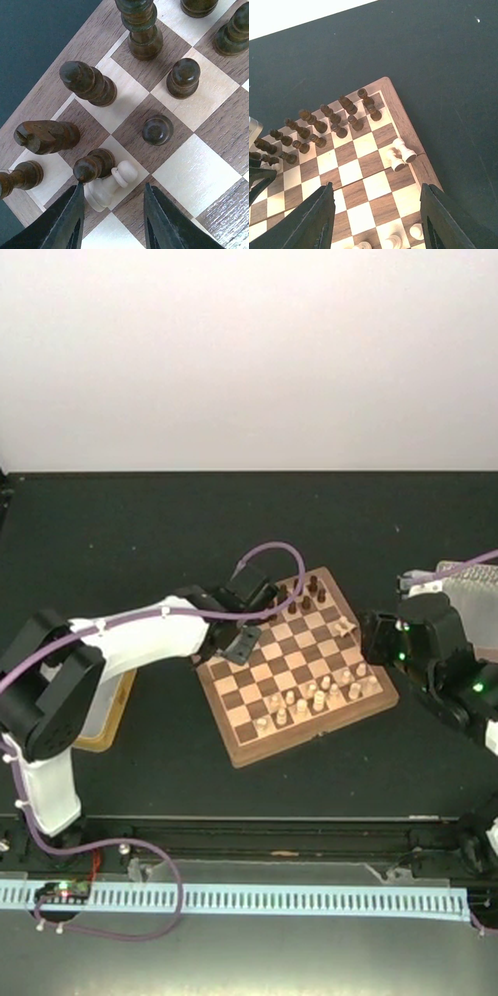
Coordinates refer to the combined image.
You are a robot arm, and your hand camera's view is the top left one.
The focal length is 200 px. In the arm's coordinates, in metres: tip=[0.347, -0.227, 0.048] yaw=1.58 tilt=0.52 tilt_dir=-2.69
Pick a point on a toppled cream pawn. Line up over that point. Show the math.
Toppled cream pawn: at (102, 192)
Spot straight below the gripper: (118, 191)
Offset right in the picture ≈ -0.007 m
Offset up in the picture ≈ 0.000 m
Picture right, in the arm's axes = (cos(yaw), sin(yaw)) = (cos(1.58), sin(1.58)) = (-0.009, 1.000)
Picture up, in the arm's axes = (-sin(yaw), cos(yaw)) = (-1.000, -0.009)
Move = offset right × picture right + offset up × picture up = -0.007 × (-0.009, 1.000) + 0.000 × (-1.000, -0.009) = (0.000, -0.007) m
Goal = tip + move = (0.347, -0.227) + (0.000, -0.007) = (0.347, -0.234) m
Length of the move = √(0.000² + (-0.007)²) = 0.007 m
Already lined up (within 0.02 m)? 0.007 < 0.02, so yes
